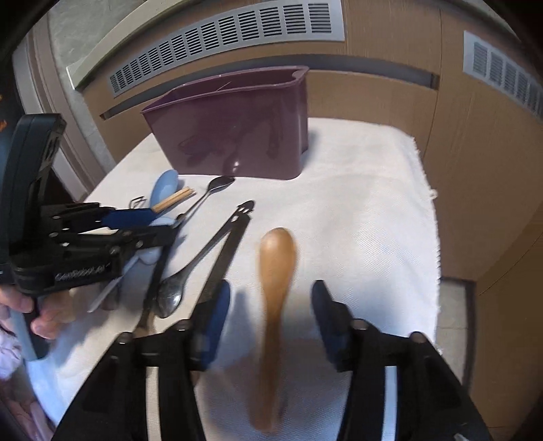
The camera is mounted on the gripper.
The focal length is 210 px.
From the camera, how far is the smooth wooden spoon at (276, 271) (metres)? 0.146 metres.
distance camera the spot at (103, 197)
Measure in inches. 10.9 inches.
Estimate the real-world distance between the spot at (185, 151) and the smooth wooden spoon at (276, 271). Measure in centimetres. 17.8 centimetres.
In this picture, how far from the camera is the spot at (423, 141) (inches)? 10.3 inches.
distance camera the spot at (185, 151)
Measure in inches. 8.7 inches.
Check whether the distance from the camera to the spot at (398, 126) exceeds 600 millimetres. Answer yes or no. No.
